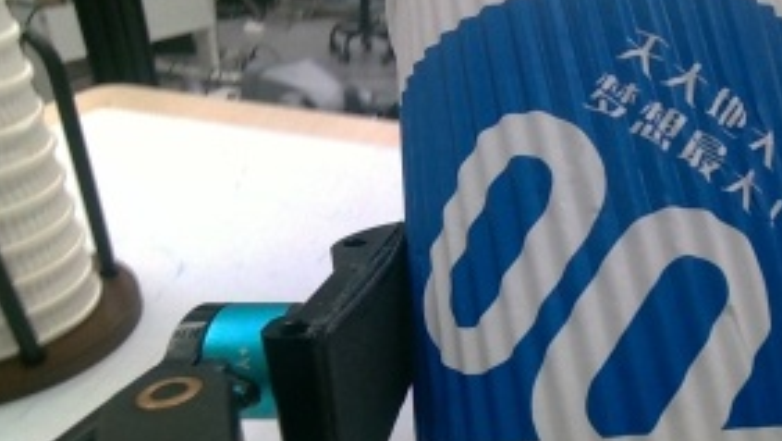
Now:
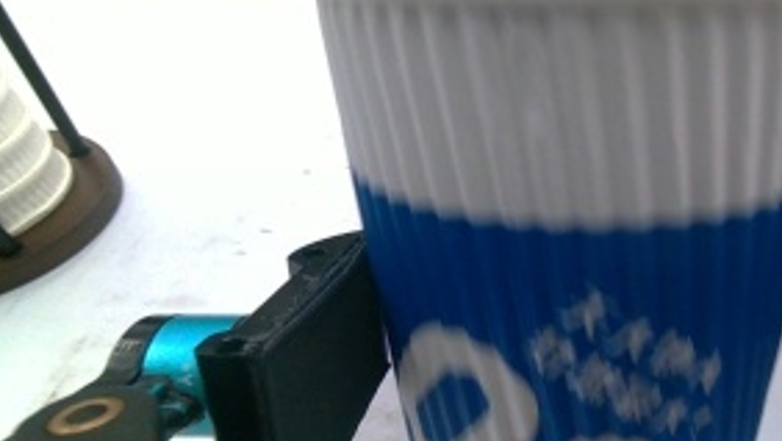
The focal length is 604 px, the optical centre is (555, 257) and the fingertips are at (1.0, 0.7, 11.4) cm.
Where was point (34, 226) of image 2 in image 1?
[61, 337]
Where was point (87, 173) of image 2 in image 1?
[113, 293]
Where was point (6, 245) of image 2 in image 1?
[33, 353]
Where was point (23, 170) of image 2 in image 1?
[65, 286]
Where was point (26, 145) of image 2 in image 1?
[73, 264]
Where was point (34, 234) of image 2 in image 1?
[59, 345]
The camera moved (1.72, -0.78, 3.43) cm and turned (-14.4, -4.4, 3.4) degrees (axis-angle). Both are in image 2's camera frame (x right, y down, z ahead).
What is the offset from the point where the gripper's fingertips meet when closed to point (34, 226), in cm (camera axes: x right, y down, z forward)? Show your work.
Same point in image 1: (61, 337)
Lens distortion: small
With the camera's turn undone = (61, 337) rotated by (14.4, 4.4, -3.4) degrees = (138, 210)
Parallax in x = 138 - 34 = 104 px
Pixels from centre = 138 - 555 = -417 px
Depth = (focal length · move right - pixels from centre · move ahead) / parallax = (604 · 1.72 - (-417) · 3.43) / 104 = (1038.88 - (-1430.31)) / 104 = 2469.19 / 104 = 23.7 cm
Right of the camera ≈ -20.7 cm
Down from the camera ≈ -1.2 cm
From the fingertips = (right, down, depth) - fingertips = (-20.7, -1.2, 23.7) - (1.0, 0.7, 11.4) = (-21.7, -1.9, 12.3) cm
Between the fingers? no
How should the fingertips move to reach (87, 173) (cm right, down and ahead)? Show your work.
Same point in image 1: (113, 293)
Lens distortion: small
With the camera's turn undone = (113, 293) rotated by (14.4, 4.4, -3.4) degrees = (175, 166)
Parallax in x = 175 - 87 = 88 px
Pixels from centre = 175 - 555 = -380 px
Depth = (focal length · move right - pixels from centre · move ahead) / parallax = (604 · 1.72 - (-380) · 3.43) / 88 = (1038.88 - (-1303.4)) / 88 = 2342.28 / 88 = 26.6 cm
Right of the camera ≈ -20.8 cm
Down from the camera ≈ -3.7 cm
From the fingertips = (right, down, depth) - fingertips = (-20.8, -3.7, 26.6) - (1.0, 0.7, 11.4) = (-21.8, -4.4, 15.2) cm
Between the fingers? no
